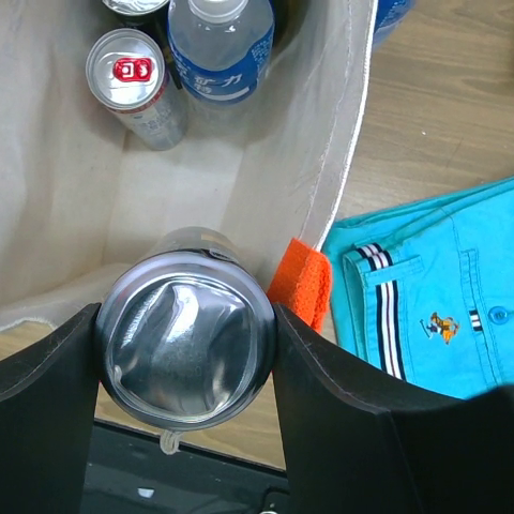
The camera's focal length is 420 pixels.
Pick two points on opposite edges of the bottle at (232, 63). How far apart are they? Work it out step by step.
True span ≈ 5.8 cm
Edges: (176, 63), (267, 63)
Span in pixels = 267 - 176 = 91 px
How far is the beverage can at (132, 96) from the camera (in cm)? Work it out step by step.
True span ≈ 4.5 cm
Edges: (115, 114), (164, 65)
Span in pixels = √((164 - 115)² + (114 - 65)²) = 69 px
Depth = focal length × true span / span in pixels = 420 × 4.5 / 69 = 27.4 cm
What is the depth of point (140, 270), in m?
0.13
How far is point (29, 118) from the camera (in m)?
0.26
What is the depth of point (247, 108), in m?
0.39
